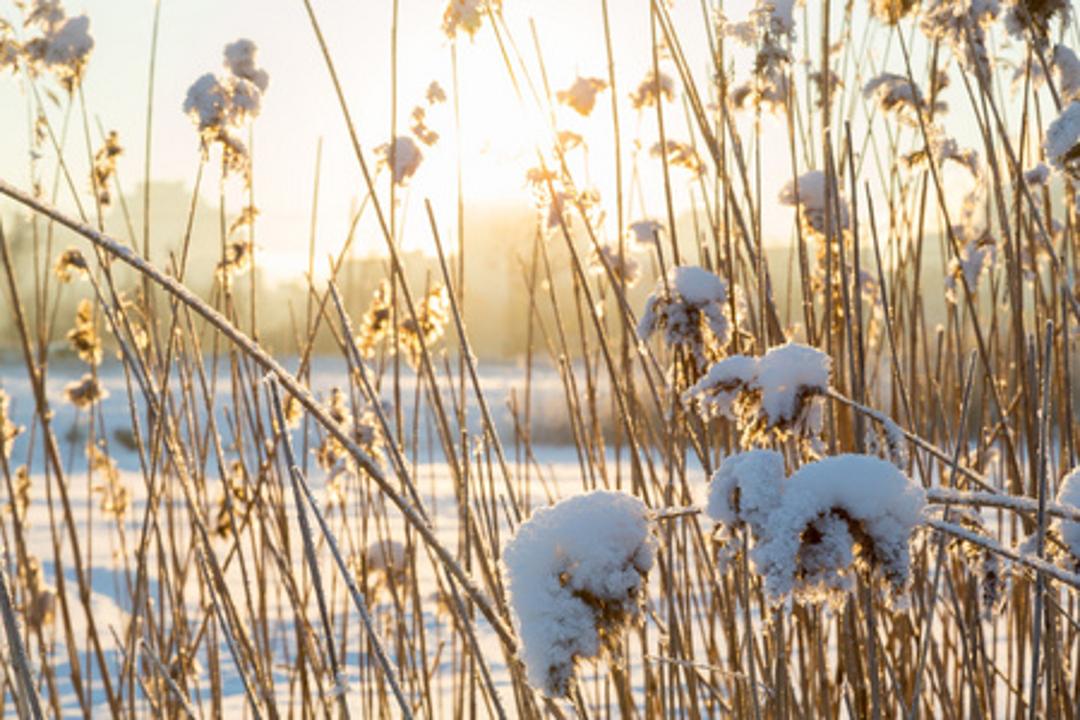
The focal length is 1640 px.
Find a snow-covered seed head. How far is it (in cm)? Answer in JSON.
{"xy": [577, 582], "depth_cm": 132.9}
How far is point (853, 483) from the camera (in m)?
1.311
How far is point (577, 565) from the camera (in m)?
1.341
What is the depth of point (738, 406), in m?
1.527
